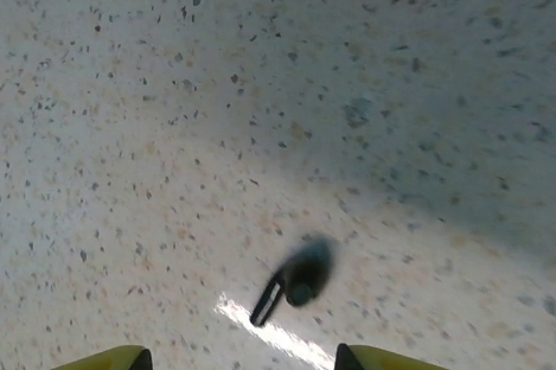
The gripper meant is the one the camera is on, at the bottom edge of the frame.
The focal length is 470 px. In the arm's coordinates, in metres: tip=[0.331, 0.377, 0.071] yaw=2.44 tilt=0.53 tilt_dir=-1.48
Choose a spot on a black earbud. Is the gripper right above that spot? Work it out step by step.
Black earbud: pixel (295, 279)
Going straight down, the gripper lands at: (302, 302)
Offset right in the image ≈ -0.002 m
Offset up in the image ≈ 0.006 m
Image right, in the arm's axes = (cos(yaw), sin(yaw)) = (cos(2.44), sin(2.44)) = (-0.764, 0.645)
Image up, in the arm's axes = (-sin(yaw), cos(yaw)) = (-0.645, -0.764)
Move = offset right × image right + offset up × image up = -0.002 × (-0.764, 0.645) + 0.006 × (-0.645, -0.764) = (-0.002, -0.006) m
Goal = tip + move = (0.331, 0.377) + (-0.002, -0.006) = (0.329, 0.371) m
Length of the move = √((-0.002)² + (-0.006)²) = 0.006 m
Lined up (within 0.02 m)? 0.006 < 0.02, so yes
